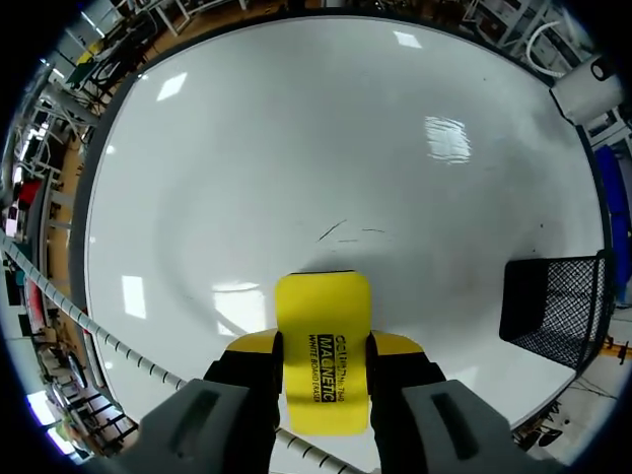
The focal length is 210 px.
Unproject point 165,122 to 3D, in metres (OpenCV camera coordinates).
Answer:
(-0.174, -0.131, 0.174)

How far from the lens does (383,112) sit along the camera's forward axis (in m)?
0.152

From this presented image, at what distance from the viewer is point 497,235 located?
132 millimetres

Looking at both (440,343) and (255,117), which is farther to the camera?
(255,117)

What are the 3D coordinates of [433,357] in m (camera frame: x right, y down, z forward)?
(0.089, 0.092, 0.126)

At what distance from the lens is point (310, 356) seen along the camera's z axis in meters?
0.095

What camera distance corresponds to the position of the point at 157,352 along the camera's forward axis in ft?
0.474

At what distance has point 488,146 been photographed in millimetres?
142

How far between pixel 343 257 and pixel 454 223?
9.0 cm

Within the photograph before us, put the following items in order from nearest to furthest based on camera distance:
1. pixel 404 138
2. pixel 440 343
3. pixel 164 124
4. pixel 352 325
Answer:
pixel 352 325
pixel 440 343
pixel 404 138
pixel 164 124

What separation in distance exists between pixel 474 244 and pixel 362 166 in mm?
107

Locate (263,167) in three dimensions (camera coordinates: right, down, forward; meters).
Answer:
(-0.040, -0.053, 0.154)

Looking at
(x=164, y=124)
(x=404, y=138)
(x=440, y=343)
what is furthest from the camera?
(x=164, y=124)

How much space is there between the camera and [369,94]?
6.13 inches

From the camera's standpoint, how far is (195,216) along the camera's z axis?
0.507ft

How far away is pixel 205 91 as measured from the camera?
0.173m

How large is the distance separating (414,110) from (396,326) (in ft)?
0.588

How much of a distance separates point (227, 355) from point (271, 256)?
81 mm

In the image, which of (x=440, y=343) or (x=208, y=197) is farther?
(x=208, y=197)

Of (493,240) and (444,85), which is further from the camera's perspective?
(444,85)

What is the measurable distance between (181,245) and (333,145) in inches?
5.76

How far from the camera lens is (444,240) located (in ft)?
0.449

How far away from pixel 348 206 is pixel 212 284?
11.6 centimetres
